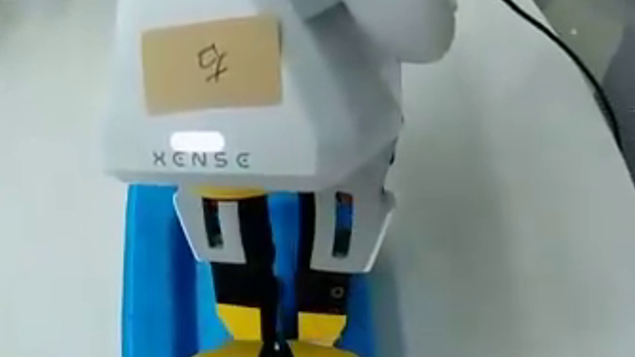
Between the tan label at (215, 63) and the blue container at (170, 316), the greater distance from the camera belongs to the blue container.
The estimated width of the tan label at (215, 63) is 1.5 centimeters.
